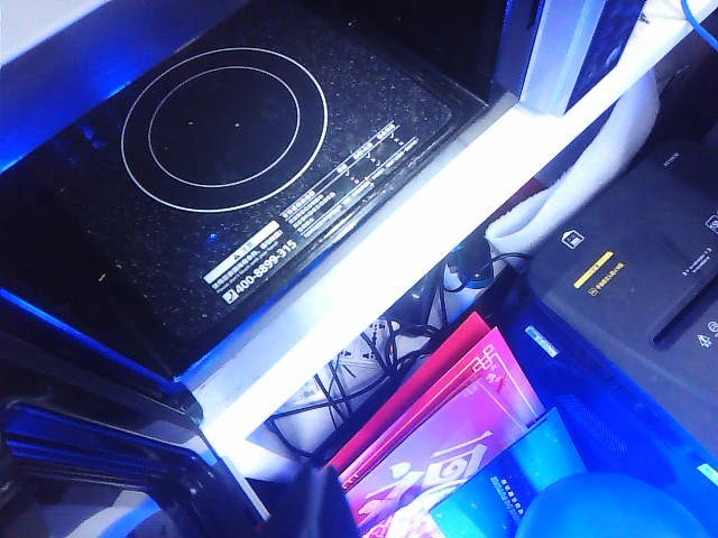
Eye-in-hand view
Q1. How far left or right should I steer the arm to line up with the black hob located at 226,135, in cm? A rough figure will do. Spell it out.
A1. Left by ten centimetres

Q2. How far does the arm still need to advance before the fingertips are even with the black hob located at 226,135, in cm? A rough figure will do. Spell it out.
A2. Thirty-three centimetres

